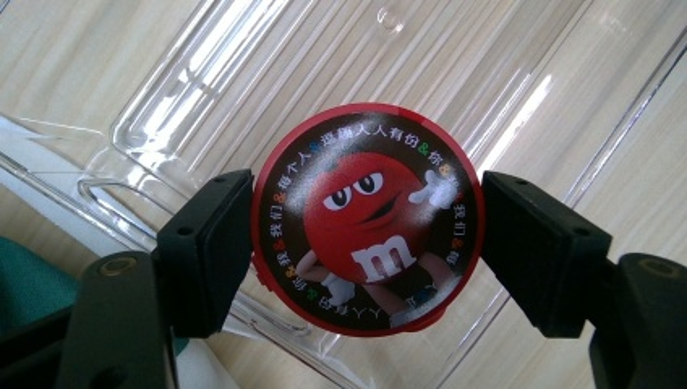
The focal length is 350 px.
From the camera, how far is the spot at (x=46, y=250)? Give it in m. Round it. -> About 0.17 meters
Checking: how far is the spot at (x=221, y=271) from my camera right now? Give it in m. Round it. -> About 0.08 meters
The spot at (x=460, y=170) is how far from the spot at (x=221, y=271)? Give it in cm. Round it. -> About 6 centimeters
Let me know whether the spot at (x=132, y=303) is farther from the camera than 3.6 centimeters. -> Yes
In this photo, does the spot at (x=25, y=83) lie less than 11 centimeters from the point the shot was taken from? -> No
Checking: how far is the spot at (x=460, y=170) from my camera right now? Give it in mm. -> About 86 millimeters
